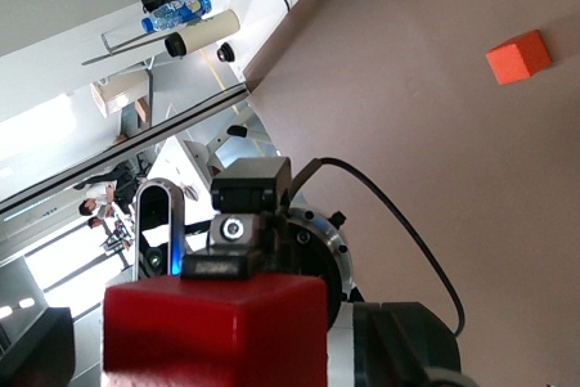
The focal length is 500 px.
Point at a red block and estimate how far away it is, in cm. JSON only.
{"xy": [212, 361], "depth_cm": 12.9}
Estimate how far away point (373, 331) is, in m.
0.137
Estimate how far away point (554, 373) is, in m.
0.947
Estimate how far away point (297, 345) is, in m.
0.150
